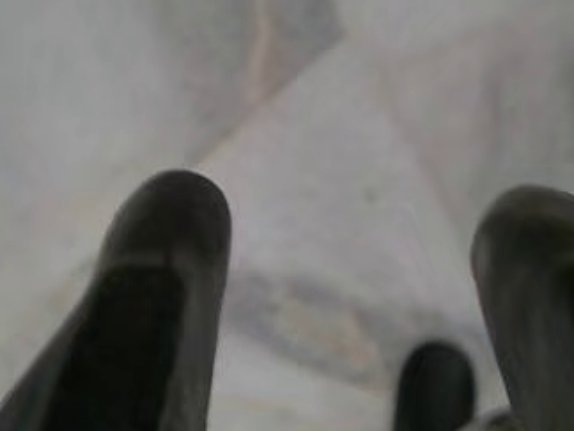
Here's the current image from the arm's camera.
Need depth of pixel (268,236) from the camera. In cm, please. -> 66.5 cm.
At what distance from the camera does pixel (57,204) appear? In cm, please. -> 68.6 cm.
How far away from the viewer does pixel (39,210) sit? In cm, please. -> 68.6 cm.
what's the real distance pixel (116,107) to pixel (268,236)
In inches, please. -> 7.6 in.
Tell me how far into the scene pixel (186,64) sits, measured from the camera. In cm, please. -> 68.9 cm.
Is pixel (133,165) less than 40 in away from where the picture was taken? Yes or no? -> Yes.
